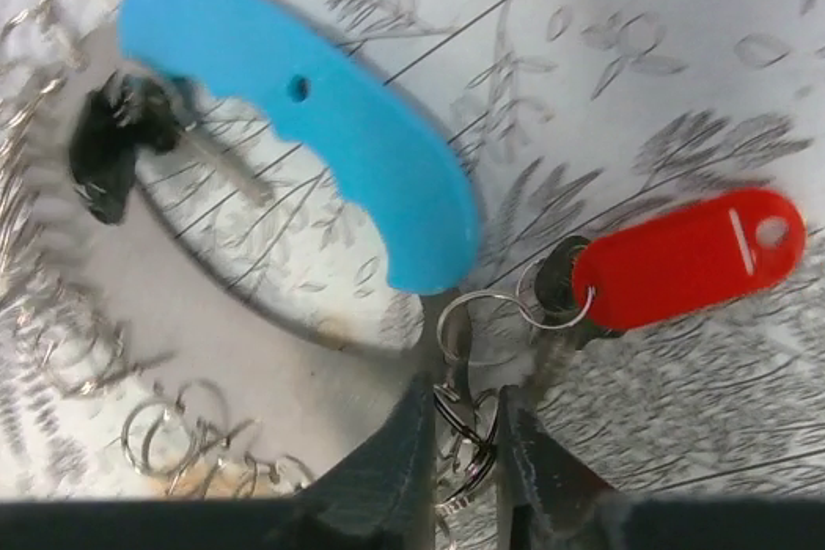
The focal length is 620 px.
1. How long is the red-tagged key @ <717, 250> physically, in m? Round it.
Judging from the image, the red-tagged key @ <717, 250> is about 0.05 metres long.
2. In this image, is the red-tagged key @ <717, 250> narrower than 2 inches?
yes
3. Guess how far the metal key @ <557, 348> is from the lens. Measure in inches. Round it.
The metal key @ <557, 348> appears at a camera distance of 6 inches.
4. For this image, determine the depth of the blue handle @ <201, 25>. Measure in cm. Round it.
Relative to the camera, the blue handle @ <201, 25> sits at a depth of 16 centimetres.
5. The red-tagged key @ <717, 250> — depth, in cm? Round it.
From the viewpoint of this photo, the red-tagged key @ <717, 250> is 13 centimetres away.
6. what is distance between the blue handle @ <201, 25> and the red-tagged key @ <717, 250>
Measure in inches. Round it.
The distance separating the blue handle @ <201, 25> and the red-tagged key @ <717, 250> is roughly 5 inches.
